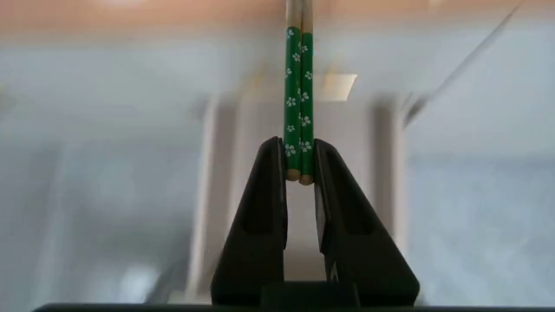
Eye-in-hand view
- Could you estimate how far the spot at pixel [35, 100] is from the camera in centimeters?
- 52.5 cm
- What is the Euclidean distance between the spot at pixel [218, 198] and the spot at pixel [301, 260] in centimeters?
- 20.3 cm
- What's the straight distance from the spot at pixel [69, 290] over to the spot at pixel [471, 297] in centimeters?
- 137.8 cm
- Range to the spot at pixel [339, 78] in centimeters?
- 38.5 cm
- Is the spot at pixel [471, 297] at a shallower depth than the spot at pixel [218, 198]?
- no
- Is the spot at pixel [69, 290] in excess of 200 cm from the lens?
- no
